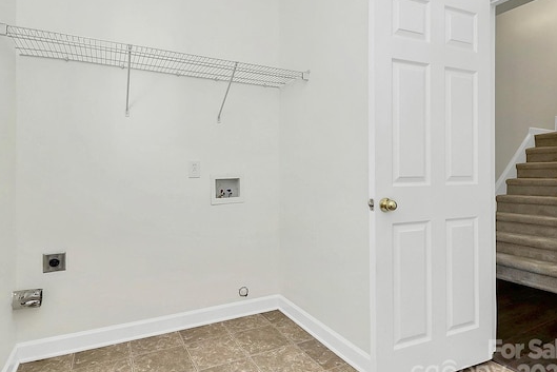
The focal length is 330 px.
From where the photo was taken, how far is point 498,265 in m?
3.36

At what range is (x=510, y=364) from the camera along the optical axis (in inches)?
75.4

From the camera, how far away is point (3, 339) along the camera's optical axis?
63.4 inches

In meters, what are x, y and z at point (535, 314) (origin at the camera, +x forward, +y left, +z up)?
(2.53, -1.84, -0.92)

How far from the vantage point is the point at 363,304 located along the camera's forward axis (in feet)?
6.07

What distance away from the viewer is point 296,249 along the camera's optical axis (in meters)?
2.47

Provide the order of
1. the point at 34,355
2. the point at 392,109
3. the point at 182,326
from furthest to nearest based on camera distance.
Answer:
1. the point at 182,326
2. the point at 34,355
3. the point at 392,109

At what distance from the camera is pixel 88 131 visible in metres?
1.96

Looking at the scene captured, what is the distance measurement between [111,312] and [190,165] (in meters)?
1.06

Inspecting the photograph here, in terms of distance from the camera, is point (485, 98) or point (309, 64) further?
point (309, 64)

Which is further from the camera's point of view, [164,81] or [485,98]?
[164,81]

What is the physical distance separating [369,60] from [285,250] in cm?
154

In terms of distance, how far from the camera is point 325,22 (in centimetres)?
209

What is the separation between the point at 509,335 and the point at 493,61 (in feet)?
5.55

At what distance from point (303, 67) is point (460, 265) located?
1.55m

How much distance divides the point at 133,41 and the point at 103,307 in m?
1.69

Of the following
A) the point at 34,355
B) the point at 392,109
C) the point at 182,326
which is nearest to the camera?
the point at 392,109

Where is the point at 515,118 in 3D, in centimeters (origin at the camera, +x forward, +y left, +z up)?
(452, -309, 89)

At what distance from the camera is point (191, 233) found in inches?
90.8

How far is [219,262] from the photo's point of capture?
2418 mm

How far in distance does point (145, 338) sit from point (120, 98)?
1548 mm

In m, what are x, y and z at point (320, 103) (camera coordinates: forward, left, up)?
(2.17, -0.27, 0.53)
